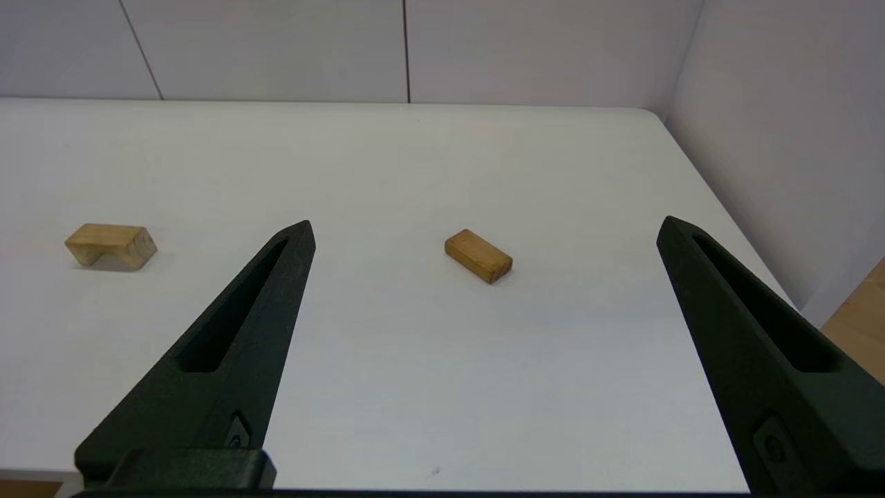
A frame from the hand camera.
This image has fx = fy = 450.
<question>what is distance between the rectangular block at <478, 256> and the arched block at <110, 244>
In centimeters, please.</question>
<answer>33.8</answer>
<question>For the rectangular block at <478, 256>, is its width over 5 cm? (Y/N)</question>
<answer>N</answer>
